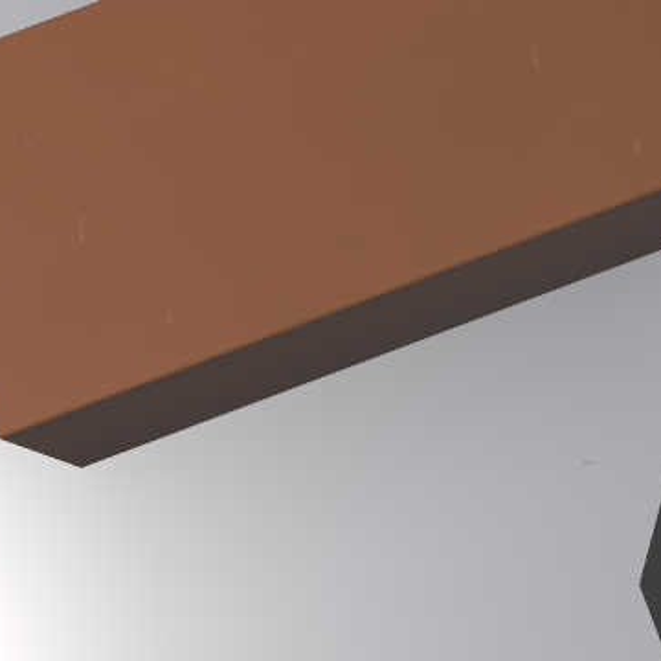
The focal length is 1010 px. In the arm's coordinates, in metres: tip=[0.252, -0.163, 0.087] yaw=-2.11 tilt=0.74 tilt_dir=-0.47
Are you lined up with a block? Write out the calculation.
Block: at (300, 186)
Going straight down, the gripper lands at: (292, 534)
Offset right in the picture ≈ 0.002 m
Offset up in the picture ≈ 0.053 m
Picture right, in the arm's axes = (cos(yaw), sin(yaw)) = (cos(-2.11), sin(-2.11)) = (-0.513, -0.858)
Picture up, in the arm's axes = (-sin(yaw), cos(yaw)) = (0.858, -0.513)
Move = offset right × picture right + offset up × picture up = 0.002 × (-0.513, -0.858) + 0.053 × (0.858, -0.513) = (0.044, -0.029) m
New position = tip + move = (0.252, -0.163) + (0.044, -0.029) = (0.296, -0.192) m
Distance to move = √(0.044² + (-0.029)²) = 0.053 m
Lined up (within 0.02 m)? 0.053 ≥ 0.02, so no
